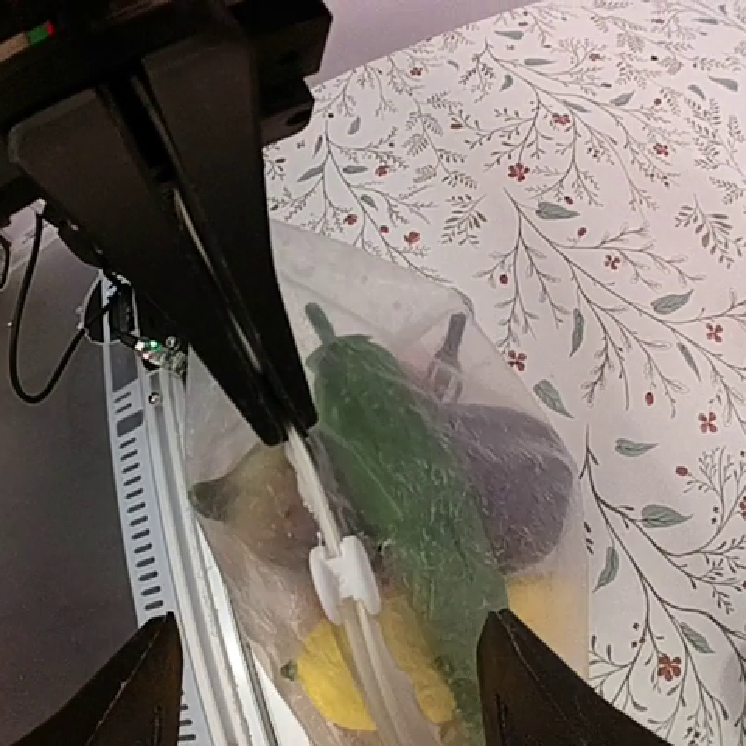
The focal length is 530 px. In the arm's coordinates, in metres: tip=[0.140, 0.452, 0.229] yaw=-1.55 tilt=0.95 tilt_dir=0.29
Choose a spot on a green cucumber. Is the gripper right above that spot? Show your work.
Green cucumber: pixel (404, 482)
Where the gripper would land: (461, 616)
Error right in the picture ≈ 0.010 m, after correcting for the viewing angle (in raw pixels, the point is left of the landing spot)
Error up in the picture ≈ 0.039 m
Picture right, in the arm's axes = (cos(yaw), sin(yaw)) = (cos(-1.55), sin(-1.55)) = (0.021, -1.000)
Picture up, in the arm's axes = (-sin(yaw), cos(yaw)) = (1.000, 0.021)
Move = error right · picture right + error up · picture up = 0.010 · (0.021, -1.000) + 0.039 · (1.000, 0.021) = (0.039, -0.009) m
Target = tip + move = (0.140, 0.452) + (0.039, -0.009) = (0.179, 0.443) m
Distance to move = √(0.039² + (-0.009)²) = 0.040 m
Lined up (within 0.02 m)? 0.040 ≥ 0.02, so no
